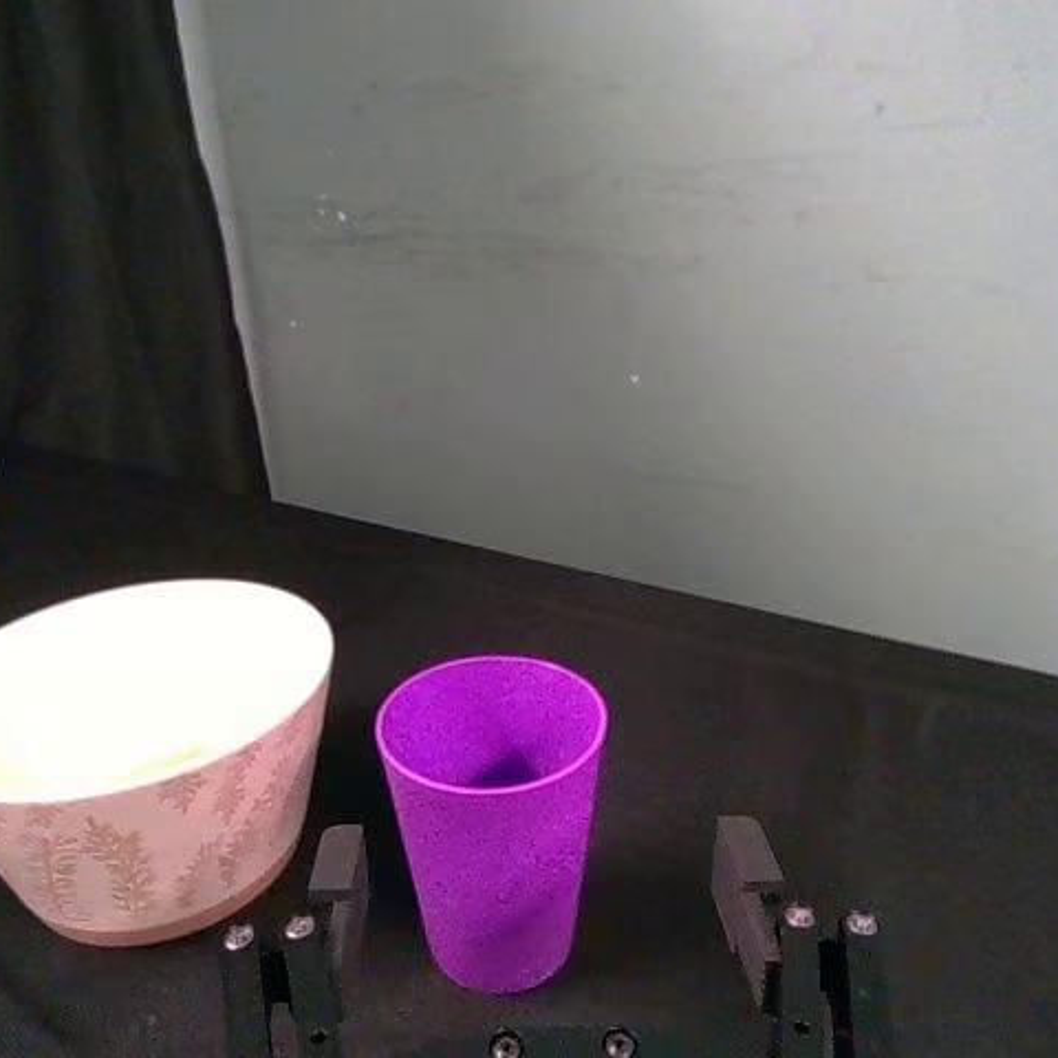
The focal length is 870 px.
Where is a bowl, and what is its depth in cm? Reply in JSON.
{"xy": [117, 743], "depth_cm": 34.1}
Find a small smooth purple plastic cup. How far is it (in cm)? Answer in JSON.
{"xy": [490, 743], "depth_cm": 27.5}
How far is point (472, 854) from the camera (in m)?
0.225
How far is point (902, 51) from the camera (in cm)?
57.6
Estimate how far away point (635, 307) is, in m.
0.738
